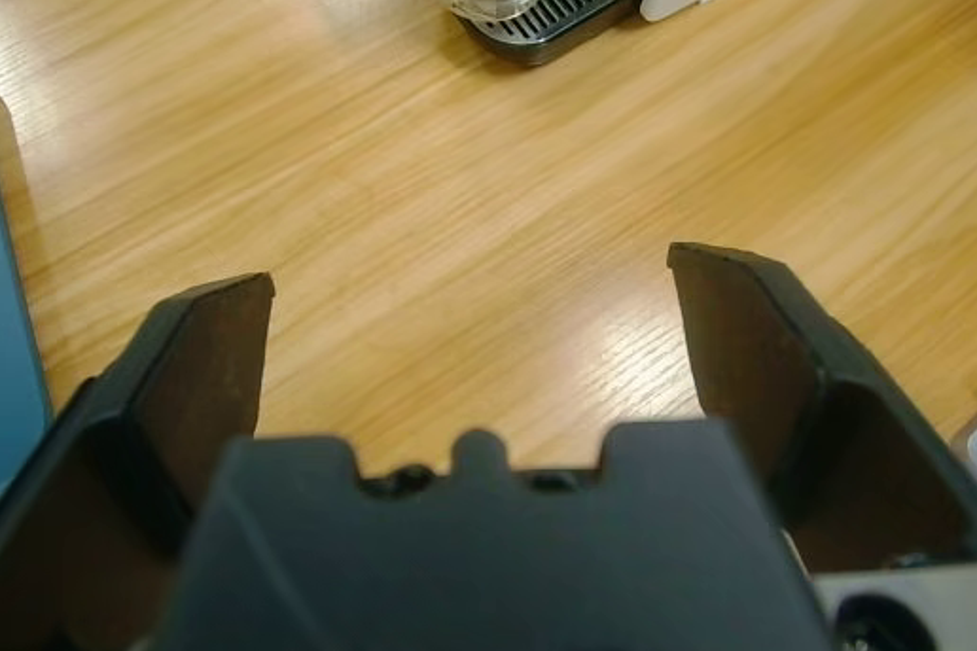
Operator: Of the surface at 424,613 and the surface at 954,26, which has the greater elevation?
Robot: the surface at 424,613
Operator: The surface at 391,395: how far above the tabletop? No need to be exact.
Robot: approx. 0 mm
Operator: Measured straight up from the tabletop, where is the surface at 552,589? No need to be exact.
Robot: approx. 221 mm
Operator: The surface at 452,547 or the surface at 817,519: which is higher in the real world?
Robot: the surface at 452,547
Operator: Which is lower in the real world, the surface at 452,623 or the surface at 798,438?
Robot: the surface at 798,438
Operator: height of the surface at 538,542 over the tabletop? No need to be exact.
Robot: approx. 219 mm
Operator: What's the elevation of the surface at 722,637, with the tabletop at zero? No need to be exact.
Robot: approx. 225 mm
